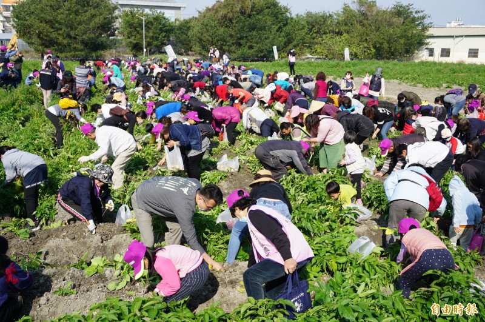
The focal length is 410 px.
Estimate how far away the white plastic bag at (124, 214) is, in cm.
635.2
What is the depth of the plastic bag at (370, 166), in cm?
858.6
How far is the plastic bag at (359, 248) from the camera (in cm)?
542.6
